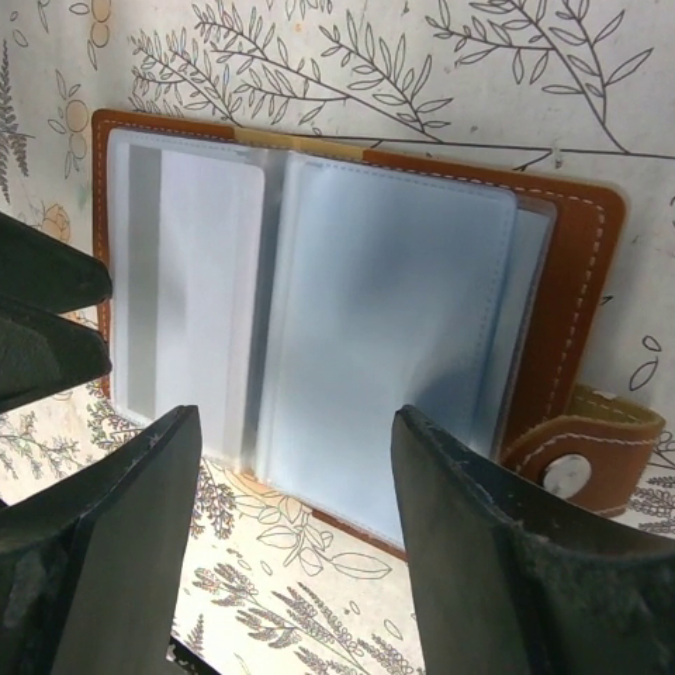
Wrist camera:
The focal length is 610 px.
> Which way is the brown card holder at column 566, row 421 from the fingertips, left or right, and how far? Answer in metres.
right by 0.056
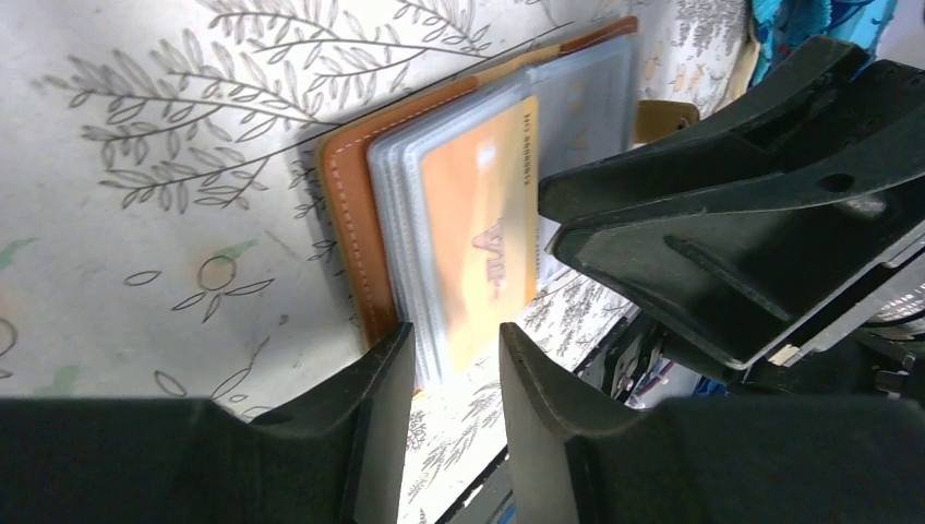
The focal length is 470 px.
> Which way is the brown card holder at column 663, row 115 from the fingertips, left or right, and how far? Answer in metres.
right by 0.093
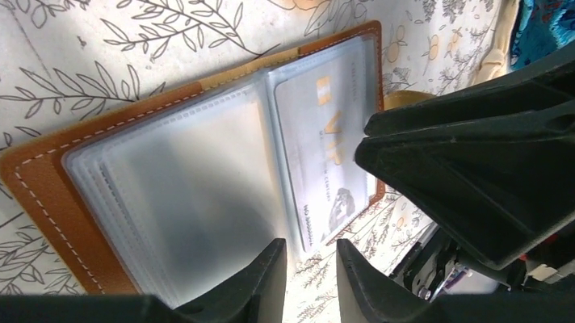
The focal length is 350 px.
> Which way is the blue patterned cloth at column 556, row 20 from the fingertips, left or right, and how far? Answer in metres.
right by 0.201
